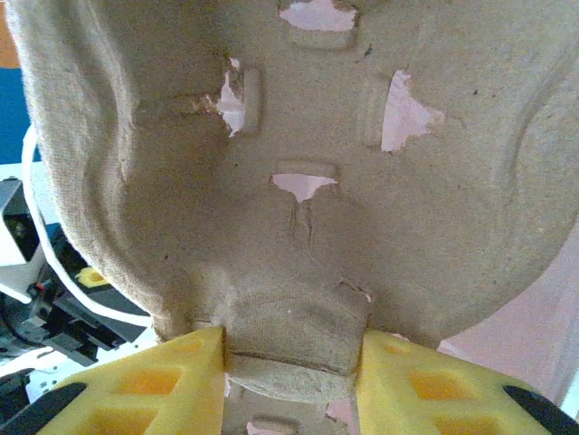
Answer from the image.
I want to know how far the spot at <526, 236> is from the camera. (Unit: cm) 7.3 cm.
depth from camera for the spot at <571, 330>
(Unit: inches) 11.2 in.
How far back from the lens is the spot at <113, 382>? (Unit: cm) 6.5 cm.
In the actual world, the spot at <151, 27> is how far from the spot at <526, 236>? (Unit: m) 0.087 m.
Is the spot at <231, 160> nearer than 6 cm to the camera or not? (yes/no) No.
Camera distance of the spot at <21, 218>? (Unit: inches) 8.8 in.
